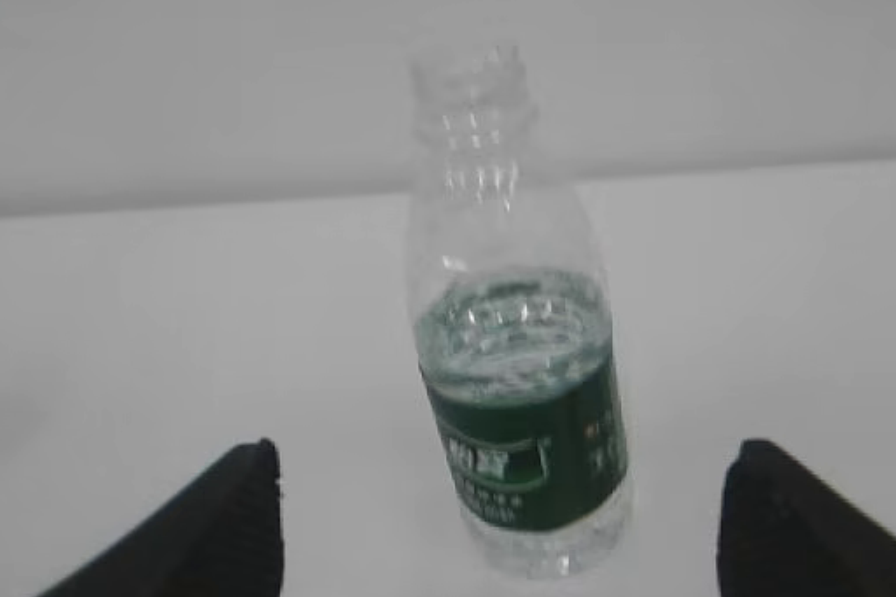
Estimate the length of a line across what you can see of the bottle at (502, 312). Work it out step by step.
Physical size ≈ 5.7 cm
Edge pixels: (413, 327), (605, 297)
Size in pixels = √((605 − 413)² + (327 − 297)²) = 194 px
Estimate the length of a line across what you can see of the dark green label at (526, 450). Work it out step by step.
Physical size ≈ 5.5 cm
Edge pixels: (448, 463), (623, 435)
Size in pixels = √((623 − 448)² + (463 − 435)²) = 177 px
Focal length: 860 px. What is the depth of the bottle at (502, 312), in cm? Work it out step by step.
Depth = focal length × physical size ÷ size in pixels = 860 × 5.7 ÷ 194 = 25.3 cm
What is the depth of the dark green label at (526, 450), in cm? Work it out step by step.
Depth = focal length × physical size ÷ size in pixels = 860 × 5.5 ÷ 177 = 26.7 cm
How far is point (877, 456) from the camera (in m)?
0.311
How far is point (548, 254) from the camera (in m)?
0.237
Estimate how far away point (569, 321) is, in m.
0.240
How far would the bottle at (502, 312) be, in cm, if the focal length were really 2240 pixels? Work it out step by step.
Depth = focal length × physical size ÷ size in pixels = 2240 × 5.7 ÷ 194 = 65.8 cm
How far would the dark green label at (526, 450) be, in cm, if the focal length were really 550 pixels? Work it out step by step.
Depth = focal length × physical size ÷ size in pixels = 550 × 5.5 ÷ 177 = 17.1 cm
